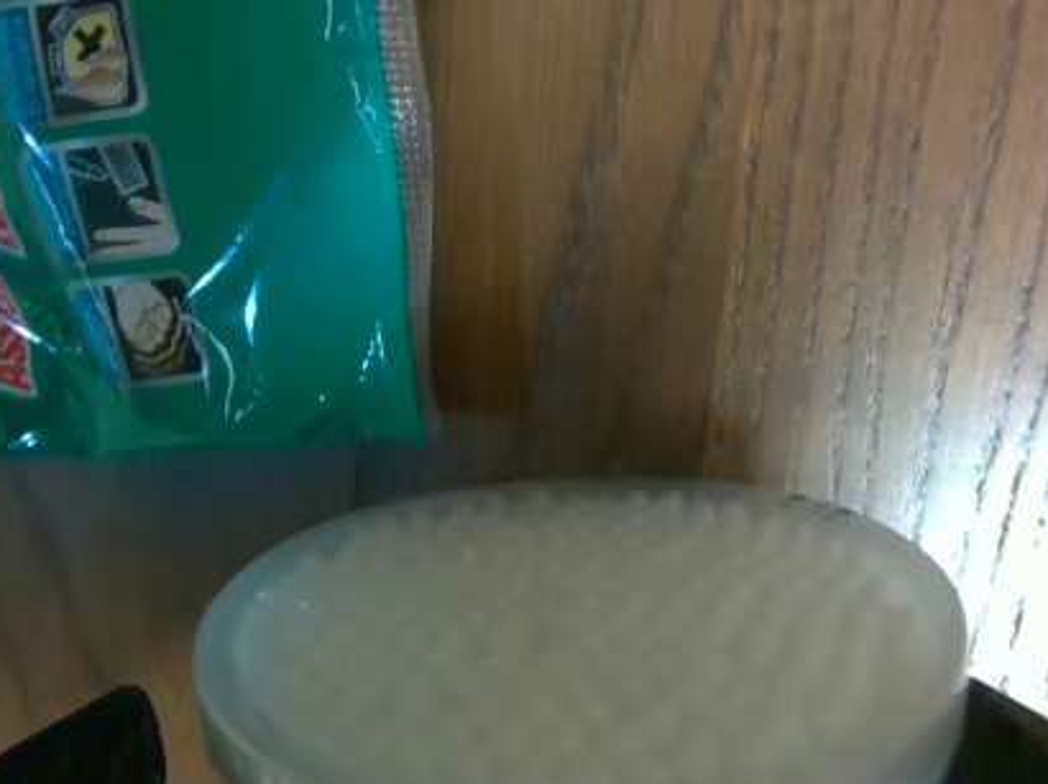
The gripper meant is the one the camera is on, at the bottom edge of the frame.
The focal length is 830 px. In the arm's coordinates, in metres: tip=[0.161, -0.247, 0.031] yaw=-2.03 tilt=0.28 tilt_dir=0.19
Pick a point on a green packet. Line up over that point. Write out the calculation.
Green packet: at (75, 200)
Going straight down, the gripper lands at: (577, 614)
Error right in the picture ≈ -0.066 m
Error up in the picture ≈ 0.064 m
Picture right, in the arm's axes = (cos(yaw), sin(yaw)) = (cos(-2.03), sin(-2.03)) = (-0.443, -0.896)
Picture up, in the arm's axes = (-sin(yaw), cos(yaw)) = (0.896, -0.443)
Move = error right × picture right + error up × picture up = -0.066 × (-0.443, -0.896) + 0.064 × (0.896, -0.443) = (0.087, 0.031) m
Target = tip + move = (0.161, -0.247) + (0.087, 0.031) = (0.248, -0.216) m
Length of the move = √(0.087² + 0.031²) = 0.092 m
Lined up already (within 0.02 m)? 0.092 ≥ 0.02, so no
